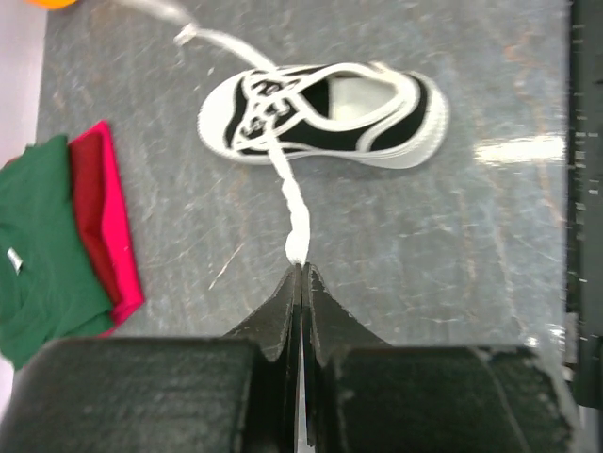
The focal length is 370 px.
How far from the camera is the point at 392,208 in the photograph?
0.333 m

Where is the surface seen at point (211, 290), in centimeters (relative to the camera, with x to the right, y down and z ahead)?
(-10.6, 6.9, 41.2)

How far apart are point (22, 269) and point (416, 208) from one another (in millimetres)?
508

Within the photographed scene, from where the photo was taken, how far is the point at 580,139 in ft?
0.902

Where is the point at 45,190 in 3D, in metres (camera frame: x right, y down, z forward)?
(-0.332, -0.048, 0.463)

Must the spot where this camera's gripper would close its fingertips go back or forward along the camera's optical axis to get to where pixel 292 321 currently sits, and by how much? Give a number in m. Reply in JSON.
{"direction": "back", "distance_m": 0.057}

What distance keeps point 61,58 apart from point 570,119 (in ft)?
2.211

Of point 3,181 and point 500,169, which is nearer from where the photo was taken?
point 500,169

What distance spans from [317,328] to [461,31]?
1.082 feet

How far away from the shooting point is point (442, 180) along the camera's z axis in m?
0.316

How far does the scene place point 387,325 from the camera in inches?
12.88

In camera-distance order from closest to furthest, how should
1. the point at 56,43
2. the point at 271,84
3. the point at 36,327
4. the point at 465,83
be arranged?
the point at 465,83 → the point at 271,84 → the point at 36,327 → the point at 56,43

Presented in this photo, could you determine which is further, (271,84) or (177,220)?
(177,220)

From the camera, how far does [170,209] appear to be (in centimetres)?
44.6

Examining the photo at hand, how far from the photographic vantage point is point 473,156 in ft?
1.007

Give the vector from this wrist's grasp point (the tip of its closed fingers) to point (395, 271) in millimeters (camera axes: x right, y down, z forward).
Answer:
(80, 20, 179)

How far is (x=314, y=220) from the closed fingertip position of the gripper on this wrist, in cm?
21.7

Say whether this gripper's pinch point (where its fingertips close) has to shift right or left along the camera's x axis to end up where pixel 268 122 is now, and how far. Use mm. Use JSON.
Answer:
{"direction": "left", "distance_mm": 31}

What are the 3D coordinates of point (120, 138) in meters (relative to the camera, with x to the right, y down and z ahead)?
(-0.252, -0.121, 0.495)

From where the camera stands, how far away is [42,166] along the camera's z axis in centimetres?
47.7

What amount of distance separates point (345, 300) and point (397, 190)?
4.41 inches

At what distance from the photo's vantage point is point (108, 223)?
0.469 meters

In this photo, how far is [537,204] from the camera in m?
0.285

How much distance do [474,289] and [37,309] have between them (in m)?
0.516

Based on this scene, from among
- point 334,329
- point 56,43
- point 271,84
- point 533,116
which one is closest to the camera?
point 334,329

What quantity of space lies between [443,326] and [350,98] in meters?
0.208

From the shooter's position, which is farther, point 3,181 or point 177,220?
point 3,181
